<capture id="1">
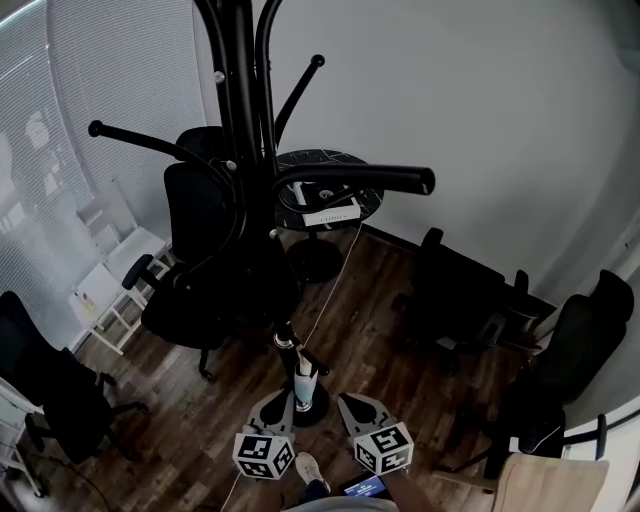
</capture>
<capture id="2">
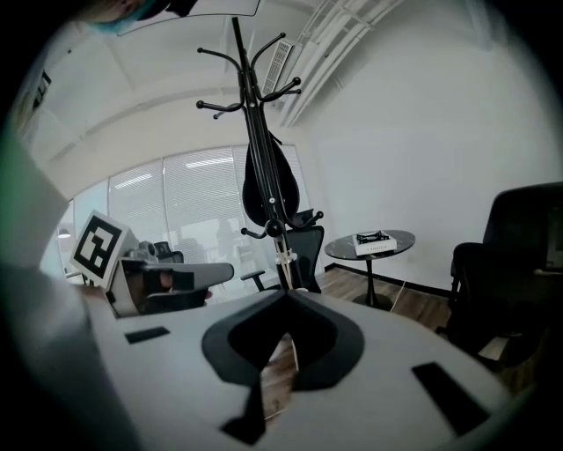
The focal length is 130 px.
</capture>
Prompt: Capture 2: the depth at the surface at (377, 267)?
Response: The surface at (377, 267) appears at a camera distance of 1.52 meters.

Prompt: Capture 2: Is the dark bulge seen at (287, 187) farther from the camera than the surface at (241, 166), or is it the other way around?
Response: Depth comparison of the dark bulge seen at (287, 187) and the surface at (241, 166): the farther is the surface at (241, 166).

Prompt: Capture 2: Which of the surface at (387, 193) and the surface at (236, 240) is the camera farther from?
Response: Looking at the surface at (387, 193) and the surface at (236, 240), the one further back is the surface at (236, 240).

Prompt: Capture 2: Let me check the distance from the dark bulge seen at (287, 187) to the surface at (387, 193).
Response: The distance from the dark bulge seen at (287, 187) to the surface at (387, 193) is 1.44 meters.

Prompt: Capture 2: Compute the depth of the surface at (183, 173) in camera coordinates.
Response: From the lens, the surface at (183, 173) is about 1.54 meters away.

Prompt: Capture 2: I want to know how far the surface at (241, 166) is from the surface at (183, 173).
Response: The direct distance between the surface at (241, 166) and the surface at (183, 173) works out to 0.85 meters.

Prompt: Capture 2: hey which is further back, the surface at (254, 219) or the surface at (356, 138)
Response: Between the surface at (254, 219) and the surface at (356, 138), the one lying at greater depth is the surface at (356, 138).

